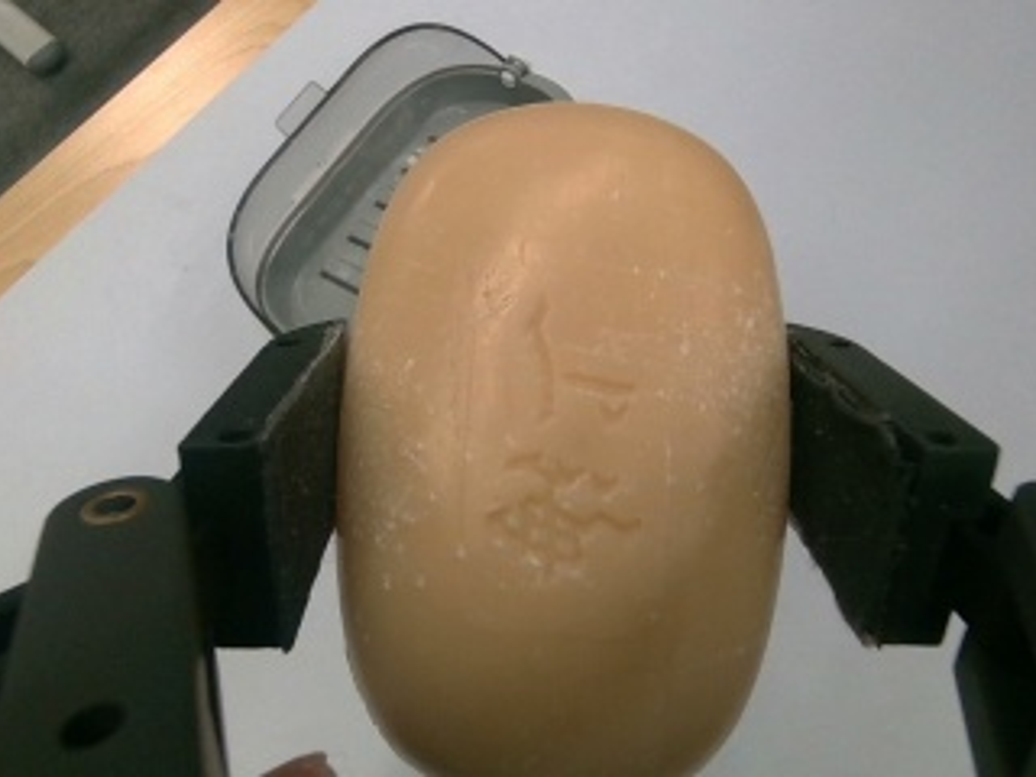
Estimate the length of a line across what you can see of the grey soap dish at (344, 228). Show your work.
Real size ≈ 12.3 cm
Edges: (238, 289), (487, 44)
Apparent size = √((487 - 238)² + (289 - 44)²) = 349 px
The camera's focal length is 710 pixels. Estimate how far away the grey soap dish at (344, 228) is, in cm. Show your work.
Distance = focal length · real size / apparent size = 710 · 12.3 / 349 = 25.0 cm
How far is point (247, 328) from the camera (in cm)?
27.4
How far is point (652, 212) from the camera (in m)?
0.090
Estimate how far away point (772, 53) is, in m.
0.290
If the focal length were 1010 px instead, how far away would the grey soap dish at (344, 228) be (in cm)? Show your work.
Distance = focal length · real size / apparent size = 1010 · 12.3 / 349 = 35.6 cm
